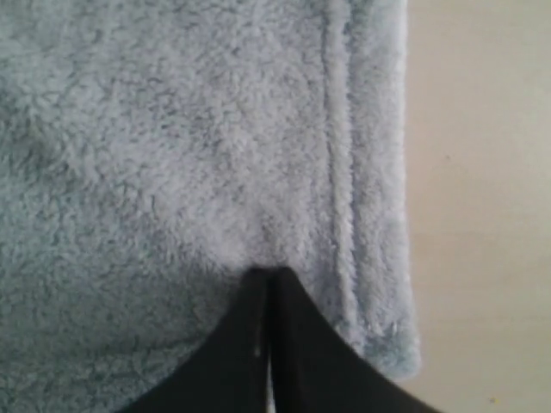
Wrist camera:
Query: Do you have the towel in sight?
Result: Yes
